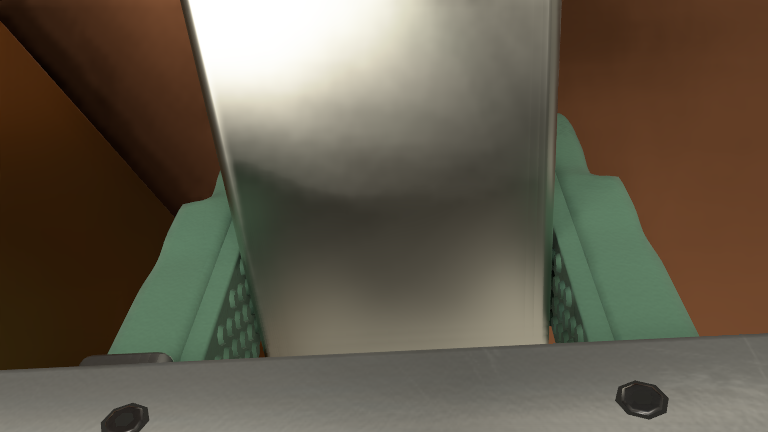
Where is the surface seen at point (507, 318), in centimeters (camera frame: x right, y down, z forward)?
(2.1, 1.7, 12.2)

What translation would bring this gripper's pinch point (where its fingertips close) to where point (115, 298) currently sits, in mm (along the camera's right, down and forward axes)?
(-65, 31, 4)

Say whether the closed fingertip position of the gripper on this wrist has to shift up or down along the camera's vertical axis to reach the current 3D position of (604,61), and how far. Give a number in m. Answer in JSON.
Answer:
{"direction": "up", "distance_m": 0.030}

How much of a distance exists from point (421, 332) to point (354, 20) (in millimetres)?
54

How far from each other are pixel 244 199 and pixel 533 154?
4.3 cm

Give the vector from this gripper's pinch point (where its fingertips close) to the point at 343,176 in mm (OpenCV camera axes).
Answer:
(-10, 6, -55)

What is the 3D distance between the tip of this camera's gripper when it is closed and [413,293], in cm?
5.0

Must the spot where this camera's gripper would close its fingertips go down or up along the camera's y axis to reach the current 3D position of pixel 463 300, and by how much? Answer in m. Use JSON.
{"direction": "down", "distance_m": 0.026}

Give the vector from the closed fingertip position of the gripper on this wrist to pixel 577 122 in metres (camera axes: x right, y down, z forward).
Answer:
(0.051, -0.015, 0.045)

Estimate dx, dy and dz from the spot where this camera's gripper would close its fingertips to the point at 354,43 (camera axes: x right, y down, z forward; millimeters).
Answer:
(-8, -11, -66)

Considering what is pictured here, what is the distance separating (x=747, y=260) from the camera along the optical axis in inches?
9.17

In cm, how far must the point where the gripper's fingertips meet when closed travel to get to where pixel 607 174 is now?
8.3

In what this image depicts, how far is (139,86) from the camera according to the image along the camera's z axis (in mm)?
206

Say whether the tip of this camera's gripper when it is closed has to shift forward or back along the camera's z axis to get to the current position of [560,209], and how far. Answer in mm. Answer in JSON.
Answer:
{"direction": "back", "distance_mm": 41}

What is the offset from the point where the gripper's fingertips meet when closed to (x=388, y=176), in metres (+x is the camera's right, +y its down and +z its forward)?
(-0.003, 0.006, -0.055)

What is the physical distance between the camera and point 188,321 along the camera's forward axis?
105mm

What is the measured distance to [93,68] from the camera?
203 mm

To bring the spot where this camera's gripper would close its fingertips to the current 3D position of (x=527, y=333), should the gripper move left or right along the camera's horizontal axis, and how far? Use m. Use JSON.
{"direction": "right", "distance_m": 0.020}

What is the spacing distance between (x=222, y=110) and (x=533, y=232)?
0.164ft

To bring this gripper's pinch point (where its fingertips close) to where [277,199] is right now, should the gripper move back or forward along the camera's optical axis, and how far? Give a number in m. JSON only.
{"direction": "back", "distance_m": 0.052}
